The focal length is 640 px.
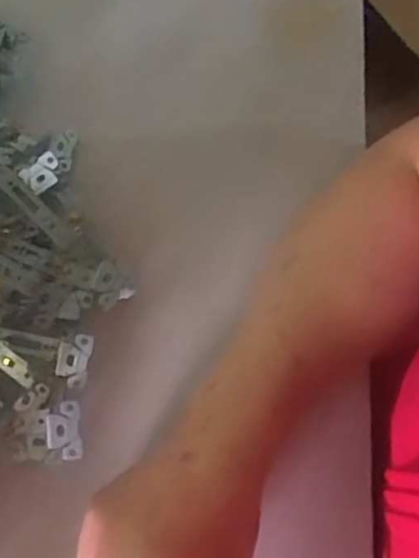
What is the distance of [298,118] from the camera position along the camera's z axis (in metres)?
0.505

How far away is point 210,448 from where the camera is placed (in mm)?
361

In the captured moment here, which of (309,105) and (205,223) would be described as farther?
(205,223)

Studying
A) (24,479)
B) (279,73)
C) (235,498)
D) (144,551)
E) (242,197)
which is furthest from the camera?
(242,197)

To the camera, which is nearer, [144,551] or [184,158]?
[144,551]

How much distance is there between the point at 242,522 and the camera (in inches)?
13.73

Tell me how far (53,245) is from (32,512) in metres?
0.166

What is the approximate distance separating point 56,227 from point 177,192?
0.591 ft

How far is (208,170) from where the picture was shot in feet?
1.811

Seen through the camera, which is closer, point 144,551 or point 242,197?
point 144,551

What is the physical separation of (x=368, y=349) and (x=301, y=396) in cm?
5.8

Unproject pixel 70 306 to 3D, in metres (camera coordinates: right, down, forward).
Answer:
(-0.088, 0.017, 0.403)

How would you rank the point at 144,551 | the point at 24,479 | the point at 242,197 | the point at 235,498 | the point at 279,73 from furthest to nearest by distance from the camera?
the point at 242,197 → the point at 279,73 → the point at 24,479 → the point at 235,498 → the point at 144,551

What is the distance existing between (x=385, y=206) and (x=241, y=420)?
15.5 centimetres

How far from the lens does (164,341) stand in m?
0.432

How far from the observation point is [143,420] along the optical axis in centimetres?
42.6

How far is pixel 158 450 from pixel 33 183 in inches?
7.30

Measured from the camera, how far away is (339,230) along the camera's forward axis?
0.395 metres

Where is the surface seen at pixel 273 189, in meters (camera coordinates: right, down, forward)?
(0.056, -0.079, 0.573)

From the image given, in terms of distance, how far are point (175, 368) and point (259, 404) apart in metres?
0.081

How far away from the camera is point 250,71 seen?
0.502 metres

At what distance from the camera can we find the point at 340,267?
0.391 meters

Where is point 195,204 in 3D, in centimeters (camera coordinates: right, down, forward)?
(-1.3, -6.8, 58.4)
